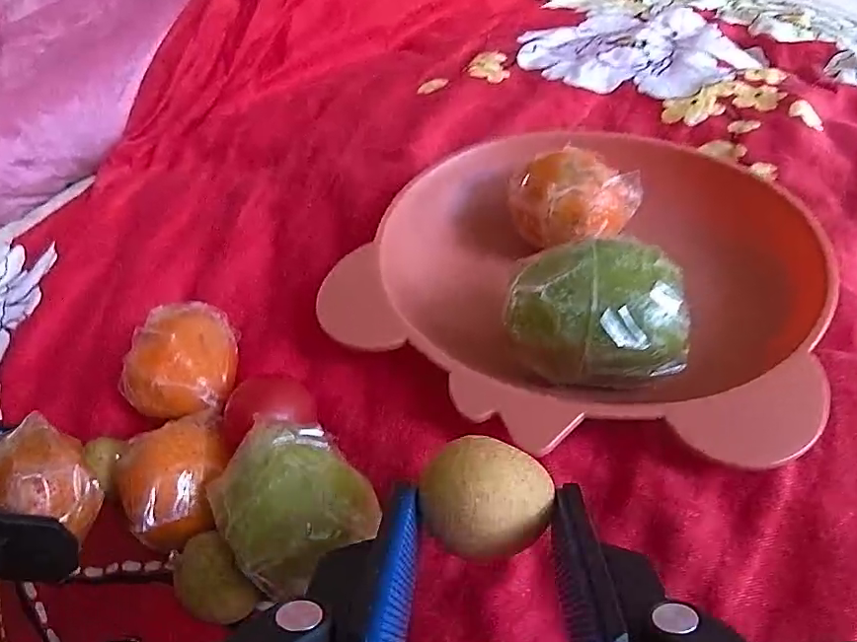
Operator: Judging by the image, how wide do you think the wrapped green fruit is in inches?
Robot: Approximately 1.9 inches
Operator: Could you check which is nearer to the camera, the wrapped green fruit or the wrapped orange?
Robot: The wrapped green fruit
Operator: Length of the straight line joining the wrapped orange at (570, 196) and the wrapped green fruit at (594, 315) in inches?
Robot: Approximately 2.6 inches
